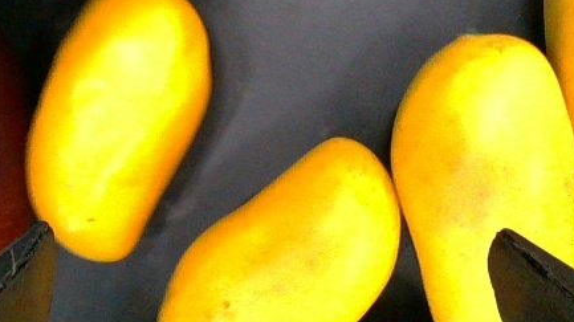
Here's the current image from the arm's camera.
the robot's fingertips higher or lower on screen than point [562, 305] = higher
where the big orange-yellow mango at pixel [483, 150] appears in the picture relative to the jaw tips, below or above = above
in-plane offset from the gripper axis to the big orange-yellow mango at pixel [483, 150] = right by 7.6 cm / down by 2.4 cm
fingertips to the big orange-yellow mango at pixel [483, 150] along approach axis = 7.2 cm
